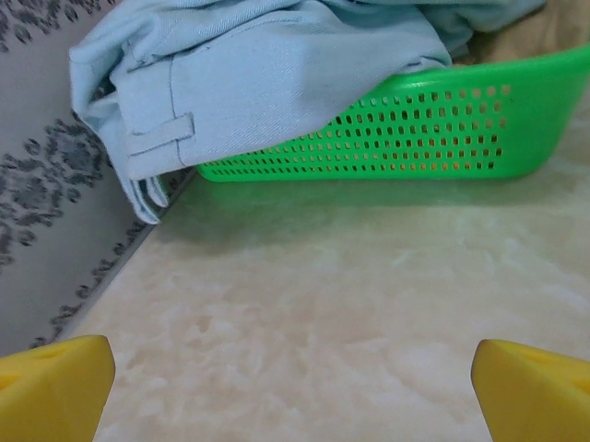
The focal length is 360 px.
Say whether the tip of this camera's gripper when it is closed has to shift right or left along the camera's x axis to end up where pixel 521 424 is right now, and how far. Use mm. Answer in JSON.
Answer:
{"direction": "right", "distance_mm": 48}

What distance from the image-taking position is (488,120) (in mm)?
210

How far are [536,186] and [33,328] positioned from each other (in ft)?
1.360

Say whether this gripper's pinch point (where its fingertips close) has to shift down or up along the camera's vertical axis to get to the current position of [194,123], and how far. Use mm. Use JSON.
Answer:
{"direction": "up", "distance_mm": 94}

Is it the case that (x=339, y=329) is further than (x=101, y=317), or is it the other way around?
(x=101, y=317)

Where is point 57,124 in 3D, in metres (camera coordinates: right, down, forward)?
(-0.217, -0.093, 0.337)

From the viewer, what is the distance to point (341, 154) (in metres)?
0.269

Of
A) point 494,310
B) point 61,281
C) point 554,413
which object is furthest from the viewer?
point 61,281

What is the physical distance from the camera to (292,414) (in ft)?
0.587

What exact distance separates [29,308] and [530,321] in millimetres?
370

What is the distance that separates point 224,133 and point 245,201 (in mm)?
127

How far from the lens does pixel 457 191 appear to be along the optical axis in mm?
262

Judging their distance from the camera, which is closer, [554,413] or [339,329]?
[554,413]

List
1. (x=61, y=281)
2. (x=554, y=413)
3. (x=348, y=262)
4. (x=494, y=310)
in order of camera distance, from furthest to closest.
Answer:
(x=61, y=281) → (x=348, y=262) → (x=494, y=310) → (x=554, y=413)

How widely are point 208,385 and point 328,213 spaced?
0.493ft

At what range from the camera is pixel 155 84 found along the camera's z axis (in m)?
0.229

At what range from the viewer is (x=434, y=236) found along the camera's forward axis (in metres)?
0.237

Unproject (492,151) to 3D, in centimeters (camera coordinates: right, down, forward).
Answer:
(13.0, -4.6, 22.9)

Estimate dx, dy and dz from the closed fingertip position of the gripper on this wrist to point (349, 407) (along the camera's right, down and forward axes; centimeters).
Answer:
(2.9, 5.4, 8.0)

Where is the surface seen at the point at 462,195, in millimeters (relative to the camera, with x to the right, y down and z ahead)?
(124, -20, 257)

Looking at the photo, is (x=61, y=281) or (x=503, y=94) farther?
(x=61, y=281)

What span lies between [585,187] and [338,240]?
0.162m

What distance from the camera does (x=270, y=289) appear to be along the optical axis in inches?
9.61

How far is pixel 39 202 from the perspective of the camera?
1.055 ft

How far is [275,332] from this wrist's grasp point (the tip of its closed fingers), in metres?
0.128

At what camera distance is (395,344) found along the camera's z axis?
0.190m

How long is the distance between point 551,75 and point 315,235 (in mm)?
166
